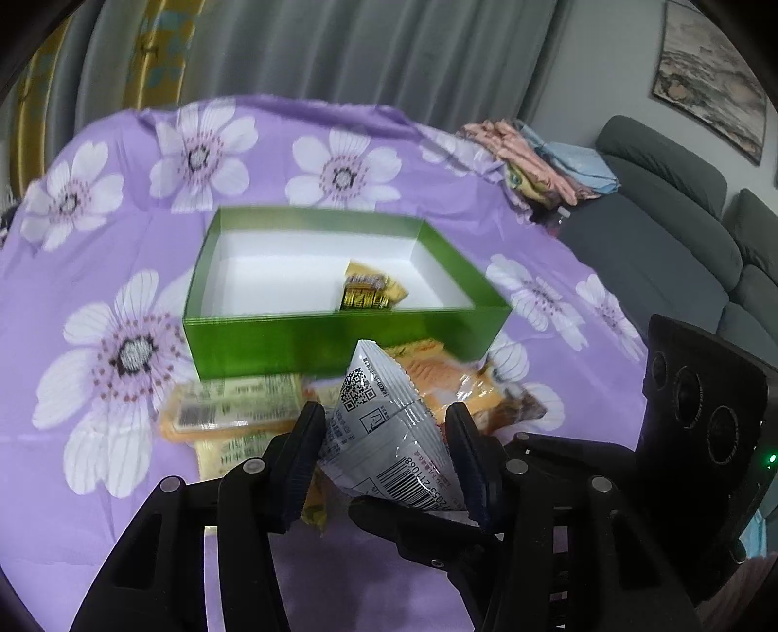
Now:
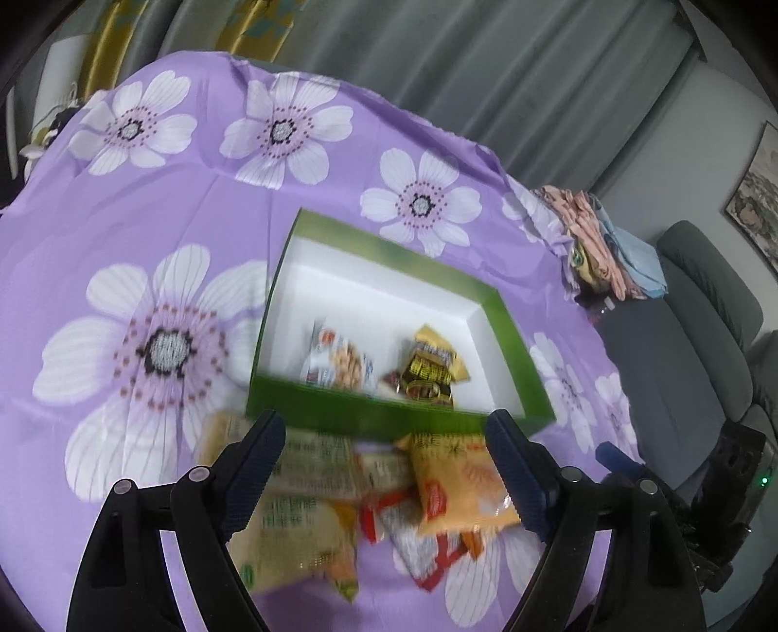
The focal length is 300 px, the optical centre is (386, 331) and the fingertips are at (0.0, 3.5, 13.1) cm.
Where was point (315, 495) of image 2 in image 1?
[263, 424]
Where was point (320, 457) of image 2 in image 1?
[268, 393]
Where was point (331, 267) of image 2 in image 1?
[263, 249]
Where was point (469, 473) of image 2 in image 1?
[415, 369]
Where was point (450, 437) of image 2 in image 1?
[396, 346]
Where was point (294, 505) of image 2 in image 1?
[247, 440]
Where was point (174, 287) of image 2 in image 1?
[132, 306]
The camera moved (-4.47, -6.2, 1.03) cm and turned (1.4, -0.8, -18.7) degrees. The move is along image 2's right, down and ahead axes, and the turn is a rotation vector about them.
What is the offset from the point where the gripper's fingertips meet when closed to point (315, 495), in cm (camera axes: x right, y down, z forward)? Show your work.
Same point in image 1: (263, 424)
Lens distortion: too large to triangulate
Estimated depth ≈ 15.3 cm
Right of the camera ≈ -4.1 cm
Down from the camera ≈ 9.6 cm
From the fingertips = (right, down, depth) - fingertips = (-4.1, 9.6, 15.3) - (0.0, 3.5, 13.1) = (-4.1, 6.1, 2.2) cm
Between the fingers? no
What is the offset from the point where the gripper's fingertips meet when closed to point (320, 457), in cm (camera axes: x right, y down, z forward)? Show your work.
Same point in image 1: (268, 393)
Lens distortion: too large to triangulate
Estimated depth ≈ 17.7 cm
Right of the camera ≈ -4.2 cm
Down from the camera ≈ 8.0 cm
From the fingertips = (right, down, depth) - fingertips = (-4.2, 8.0, 17.7) - (0.0, 3.5, 13.1) = (-4.2, 4.5, 4.6) cm
Between the fingers? no
